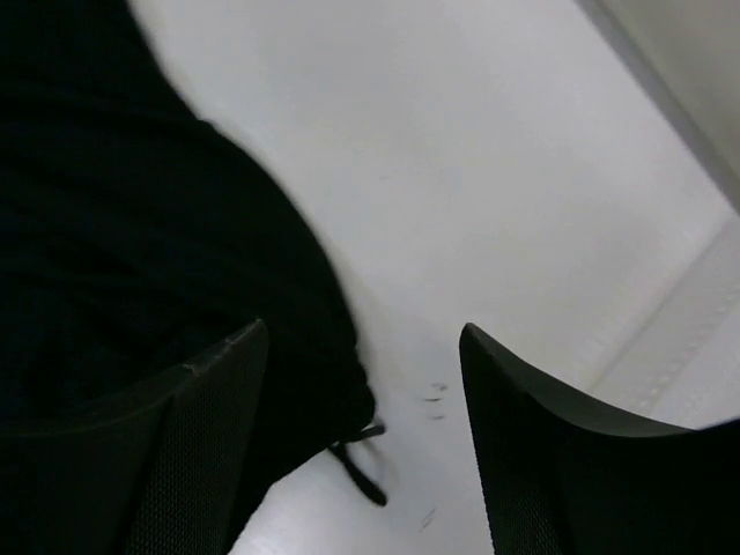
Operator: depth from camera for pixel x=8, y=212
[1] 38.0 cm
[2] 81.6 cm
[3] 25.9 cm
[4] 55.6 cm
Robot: [3] 25.9 cm
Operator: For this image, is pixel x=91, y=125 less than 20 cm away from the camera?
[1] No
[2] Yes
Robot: [1] No
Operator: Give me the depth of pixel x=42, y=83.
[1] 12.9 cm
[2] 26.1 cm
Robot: [2] 26.1 cm
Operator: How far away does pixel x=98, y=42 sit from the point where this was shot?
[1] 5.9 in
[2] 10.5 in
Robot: [2] 10.5 in
